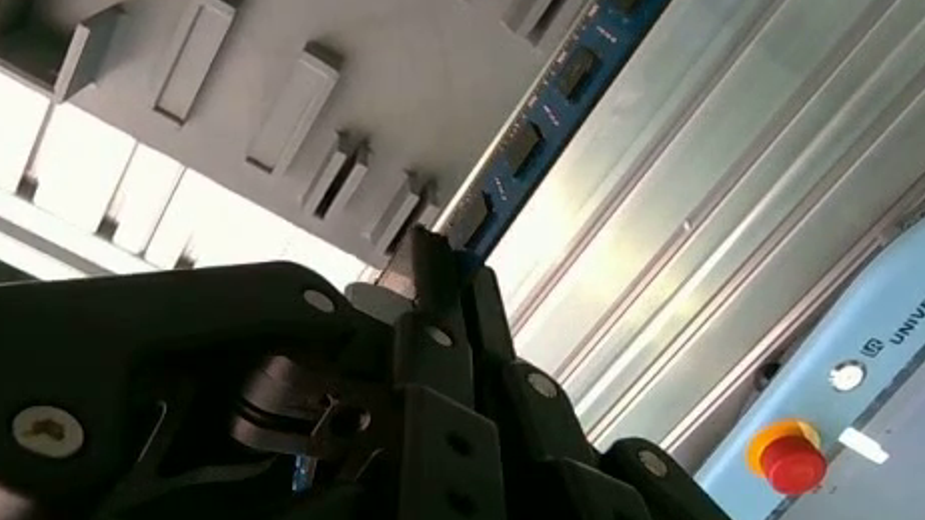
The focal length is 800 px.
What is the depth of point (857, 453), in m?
0.409
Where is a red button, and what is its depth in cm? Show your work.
Pixel: (795, 465)
Endpoints: (766, 479), (820, 452)
Size in pixels = sqrt((820 - 766)^2 + (479 - 452)^2) = 60 px
Actual size: about 2.8 cm
Depth = focal length * actual size / size in pixels = 800 * 2.8 / 60 = 37.3 cm
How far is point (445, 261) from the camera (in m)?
0.157
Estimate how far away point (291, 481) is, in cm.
11.1
